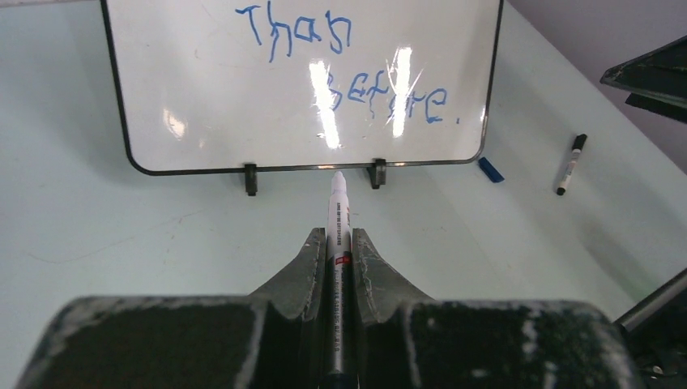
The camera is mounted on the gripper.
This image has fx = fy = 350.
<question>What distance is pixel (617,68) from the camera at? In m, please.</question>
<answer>0.318 metres.</answer>
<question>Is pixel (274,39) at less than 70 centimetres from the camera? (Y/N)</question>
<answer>Y.</answer>
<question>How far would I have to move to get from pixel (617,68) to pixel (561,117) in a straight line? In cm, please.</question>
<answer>28.9 centimetres.</answer>
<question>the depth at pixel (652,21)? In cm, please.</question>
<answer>58.0 centimetres.</answer>
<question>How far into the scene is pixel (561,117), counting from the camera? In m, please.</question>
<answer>0.583 metres.</answer>
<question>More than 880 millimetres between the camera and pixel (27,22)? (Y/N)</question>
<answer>N.</answer>
